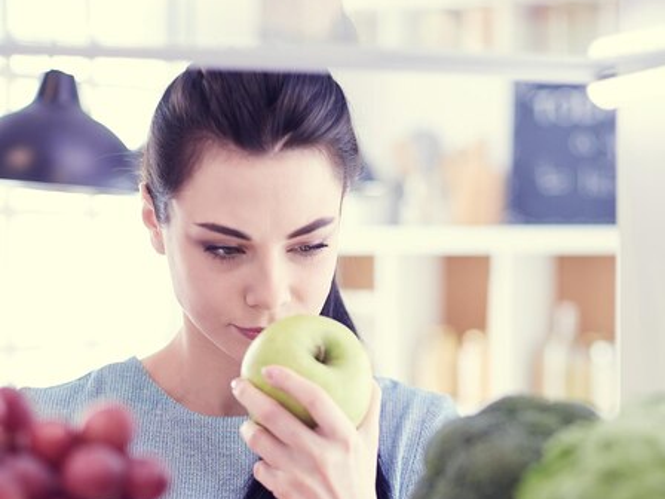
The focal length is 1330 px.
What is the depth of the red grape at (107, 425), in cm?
58.6
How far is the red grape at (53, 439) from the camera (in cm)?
58.1
